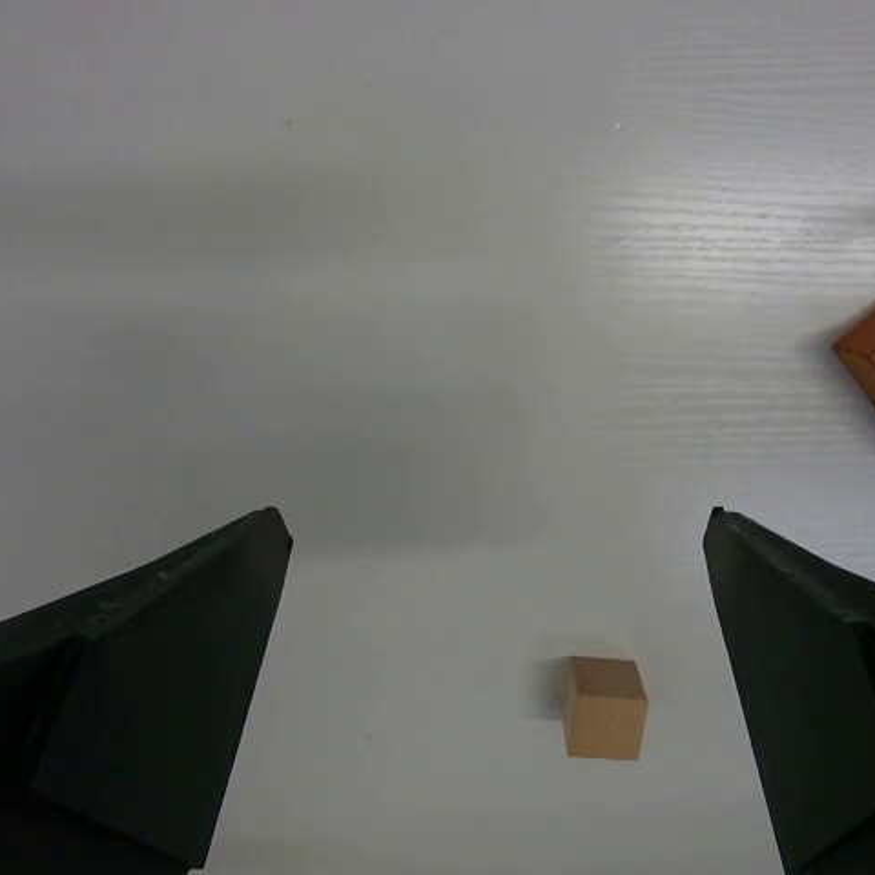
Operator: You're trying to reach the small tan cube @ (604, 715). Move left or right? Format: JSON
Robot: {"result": "right"}
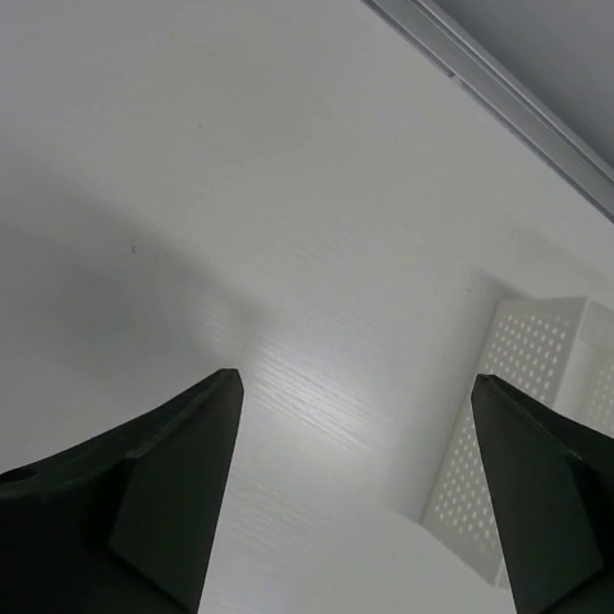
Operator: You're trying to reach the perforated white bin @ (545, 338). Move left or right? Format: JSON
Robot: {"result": "right"}
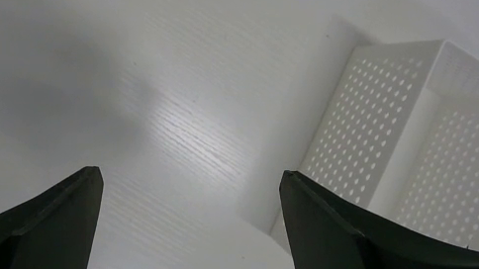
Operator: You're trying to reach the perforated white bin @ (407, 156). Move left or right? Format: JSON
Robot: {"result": "right"}
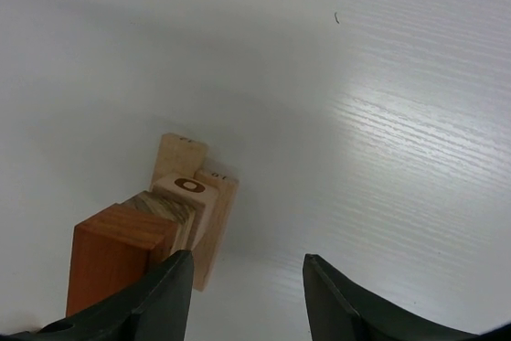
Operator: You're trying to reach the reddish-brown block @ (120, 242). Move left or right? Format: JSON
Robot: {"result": "left"}
